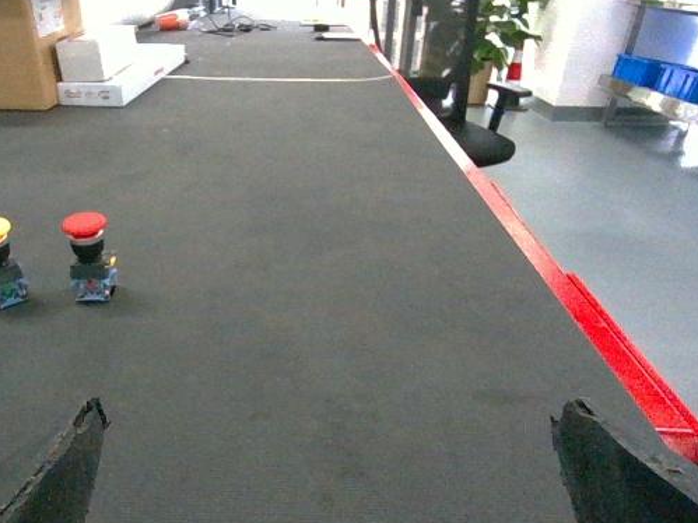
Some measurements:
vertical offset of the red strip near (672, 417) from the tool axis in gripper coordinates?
216 mm down
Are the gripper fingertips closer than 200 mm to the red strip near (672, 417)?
no
